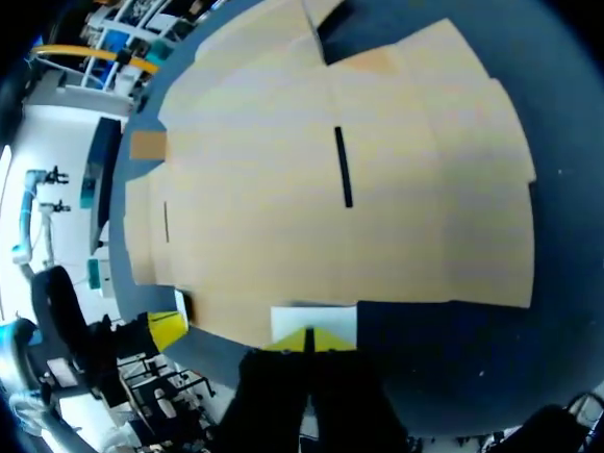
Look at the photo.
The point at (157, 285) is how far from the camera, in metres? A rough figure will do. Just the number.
0.22

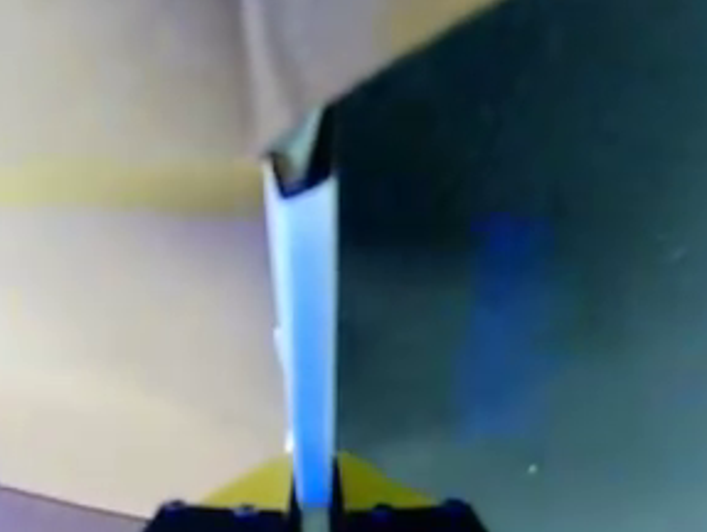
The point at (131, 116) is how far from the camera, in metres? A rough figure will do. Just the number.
0.08

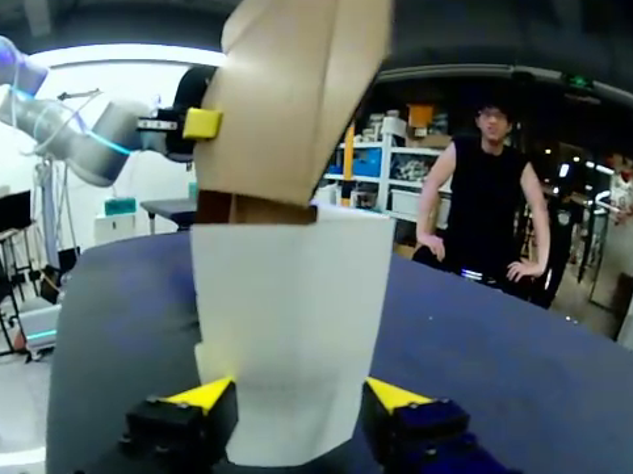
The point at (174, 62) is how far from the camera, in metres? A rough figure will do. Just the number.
2.48

